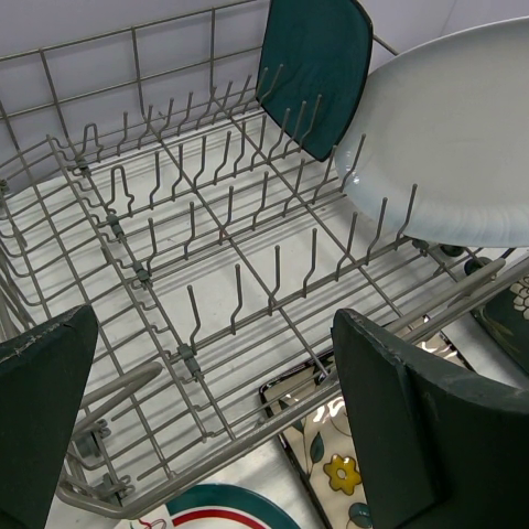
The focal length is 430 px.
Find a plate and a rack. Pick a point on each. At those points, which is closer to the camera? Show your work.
Plate: at (474, 116), depth ~ 39.9 cm
Rack: at (215, 247), depth ~ 52.8 cm
Compare the depths: 39.9 < 52.8
Answer: plate
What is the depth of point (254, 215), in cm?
53.9
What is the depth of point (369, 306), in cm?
49.1
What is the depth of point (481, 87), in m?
0.39
